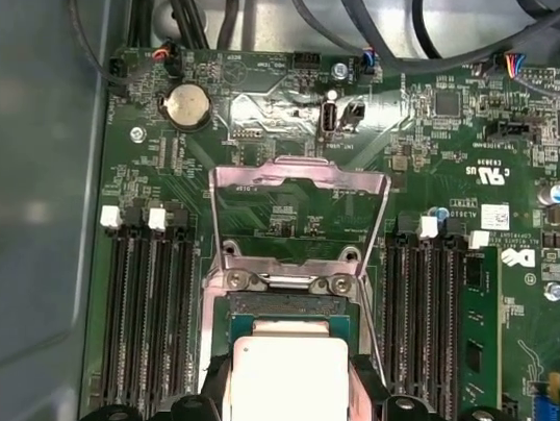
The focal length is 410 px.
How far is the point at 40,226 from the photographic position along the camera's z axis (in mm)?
148

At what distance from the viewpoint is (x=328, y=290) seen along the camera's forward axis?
18.4 centimetres

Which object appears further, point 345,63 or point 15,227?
point 345,63

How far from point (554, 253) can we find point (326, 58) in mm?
139

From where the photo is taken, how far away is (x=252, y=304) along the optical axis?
6.25 inches

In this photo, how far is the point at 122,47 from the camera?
19.6 cm

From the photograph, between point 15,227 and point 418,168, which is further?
point 418,168

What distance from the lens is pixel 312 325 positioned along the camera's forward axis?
0.515ft

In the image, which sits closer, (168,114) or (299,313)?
(299,313)

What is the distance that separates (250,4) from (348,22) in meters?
0.052

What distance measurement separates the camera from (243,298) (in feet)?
0.531

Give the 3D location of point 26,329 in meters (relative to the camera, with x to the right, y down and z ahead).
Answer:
(-0.090, 0.042, 0.143)

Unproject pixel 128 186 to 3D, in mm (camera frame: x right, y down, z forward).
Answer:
(-71, -11, 191)

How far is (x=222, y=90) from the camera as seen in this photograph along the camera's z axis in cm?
19.6

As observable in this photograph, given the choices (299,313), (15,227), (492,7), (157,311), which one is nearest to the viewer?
(15,227)

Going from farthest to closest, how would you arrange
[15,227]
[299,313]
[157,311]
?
[157,311], [299,313], [15,227]

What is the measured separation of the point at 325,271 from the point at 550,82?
14.2 centimetres

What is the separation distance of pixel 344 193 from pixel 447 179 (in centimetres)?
4.9

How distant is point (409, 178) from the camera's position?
19.4cm

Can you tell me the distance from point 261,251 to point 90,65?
11.4 centimetres

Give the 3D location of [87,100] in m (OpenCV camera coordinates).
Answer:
(-0.085, -0.049, 0.179)

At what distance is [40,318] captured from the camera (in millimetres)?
151

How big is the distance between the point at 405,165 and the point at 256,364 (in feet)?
0.362
